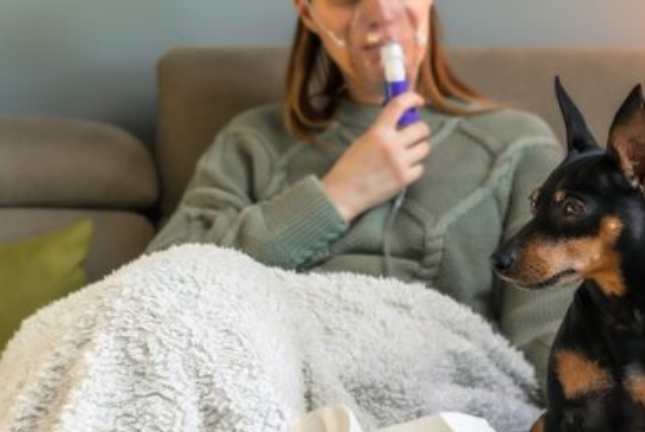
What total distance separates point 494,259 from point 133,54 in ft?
4.33

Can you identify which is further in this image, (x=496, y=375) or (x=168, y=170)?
(x=168, y=170)

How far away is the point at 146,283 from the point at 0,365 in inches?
8.7

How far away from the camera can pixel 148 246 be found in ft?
6.07

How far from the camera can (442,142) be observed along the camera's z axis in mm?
1758

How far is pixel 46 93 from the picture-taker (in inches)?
88.3

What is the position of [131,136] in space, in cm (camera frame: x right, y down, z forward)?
(-31, -13, 206)

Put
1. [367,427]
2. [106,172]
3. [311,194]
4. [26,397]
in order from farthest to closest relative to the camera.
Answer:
[106,172] > [311,194] > [367,427] > [26,397]

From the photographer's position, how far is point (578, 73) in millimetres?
1949

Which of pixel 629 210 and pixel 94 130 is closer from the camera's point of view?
pixel 629 210

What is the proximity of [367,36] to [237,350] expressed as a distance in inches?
30.8

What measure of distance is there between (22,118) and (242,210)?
1.55 feet

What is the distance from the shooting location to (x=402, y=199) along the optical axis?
1.72 meters

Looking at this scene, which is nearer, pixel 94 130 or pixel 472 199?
pixel 472 199

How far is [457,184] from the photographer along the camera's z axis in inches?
67.6

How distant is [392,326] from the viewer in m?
1.33

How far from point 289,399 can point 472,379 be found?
13.2 inches

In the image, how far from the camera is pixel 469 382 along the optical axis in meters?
1.38

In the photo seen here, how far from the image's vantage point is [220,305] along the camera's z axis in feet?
3.61

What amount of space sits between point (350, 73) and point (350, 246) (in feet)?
0.90

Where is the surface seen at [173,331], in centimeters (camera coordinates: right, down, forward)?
(-12, 10, 106)

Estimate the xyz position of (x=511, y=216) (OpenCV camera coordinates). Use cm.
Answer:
(26, 0, 170)

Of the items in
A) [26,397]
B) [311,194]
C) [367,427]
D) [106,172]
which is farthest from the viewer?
[106,172]
